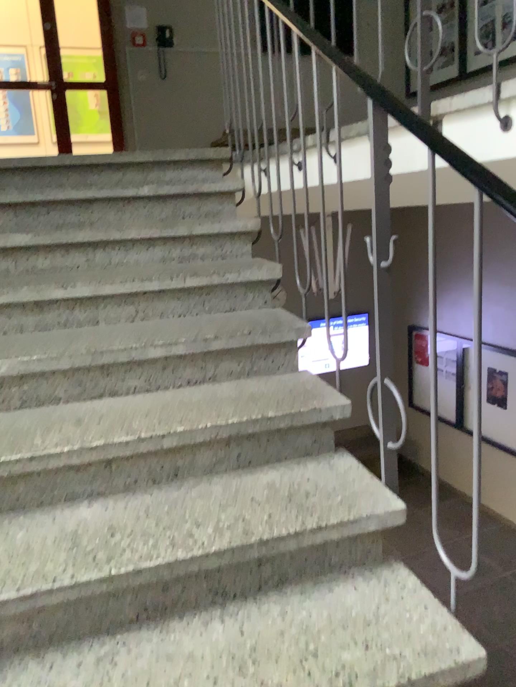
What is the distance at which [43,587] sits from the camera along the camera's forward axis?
113 cm

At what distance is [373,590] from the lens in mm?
1271

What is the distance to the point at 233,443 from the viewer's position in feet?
5.04

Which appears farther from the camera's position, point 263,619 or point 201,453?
point 201,453

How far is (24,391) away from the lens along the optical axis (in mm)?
1650

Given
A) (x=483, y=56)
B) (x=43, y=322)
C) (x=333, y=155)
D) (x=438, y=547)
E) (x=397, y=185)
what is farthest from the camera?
(x=333, y=155)

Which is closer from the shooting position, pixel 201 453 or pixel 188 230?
pixel 201 453

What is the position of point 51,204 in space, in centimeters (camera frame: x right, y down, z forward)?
(-88, -57, 244)

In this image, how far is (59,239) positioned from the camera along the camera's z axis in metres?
2.15

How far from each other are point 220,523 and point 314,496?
0.24 meters

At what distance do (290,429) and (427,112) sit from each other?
1.15 metres

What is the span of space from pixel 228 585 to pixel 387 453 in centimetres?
49

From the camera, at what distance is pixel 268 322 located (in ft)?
5.90

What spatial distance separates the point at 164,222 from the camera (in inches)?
93.3

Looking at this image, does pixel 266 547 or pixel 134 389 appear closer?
pixel 266 547

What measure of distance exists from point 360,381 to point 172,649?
805mm

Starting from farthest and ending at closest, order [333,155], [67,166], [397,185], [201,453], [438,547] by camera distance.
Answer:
[67,166] → [333,155] → [201,453] → [397,185] → [438,547]

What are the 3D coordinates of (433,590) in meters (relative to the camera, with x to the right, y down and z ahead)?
(0.39, 0.56, 1.25)

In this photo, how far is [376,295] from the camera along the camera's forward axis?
1366 mm

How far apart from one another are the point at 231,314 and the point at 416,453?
73 centimetres

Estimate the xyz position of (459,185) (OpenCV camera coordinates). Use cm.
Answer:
(42, -31, 117)

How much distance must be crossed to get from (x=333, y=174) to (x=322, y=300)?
977 mm

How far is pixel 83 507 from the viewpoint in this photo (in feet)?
4.57
